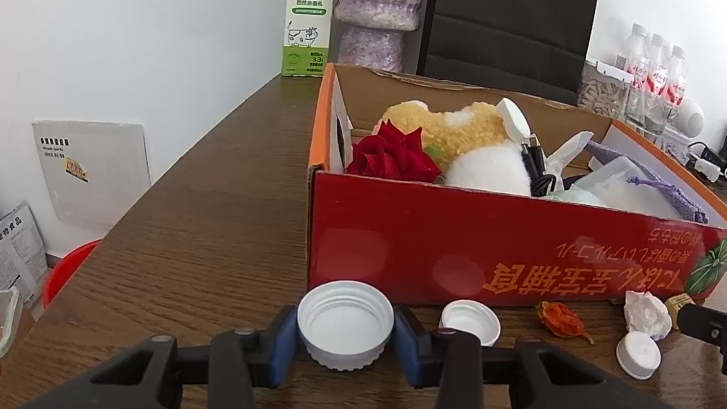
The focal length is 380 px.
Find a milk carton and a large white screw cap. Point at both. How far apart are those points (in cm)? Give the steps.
Milk carton: pixel (308, 7), depth ≈ 51.4 cm
Large white screw cap: pixel (345, 319), depth ≈ 14.2 cm
Gap in the image plane ≈ 36.6 cm
Depth gap = 51.4 - 14.2 = 37.2 cm
Total distance = √(gap in the image plane² + depth gap²) = √(36.6² + 37.2²) = 52.2 cm
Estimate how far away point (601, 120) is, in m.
0.351
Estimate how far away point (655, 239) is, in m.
0.162
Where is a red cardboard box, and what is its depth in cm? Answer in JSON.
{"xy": [452, 237], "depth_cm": 15.9}
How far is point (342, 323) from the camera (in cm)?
14.1
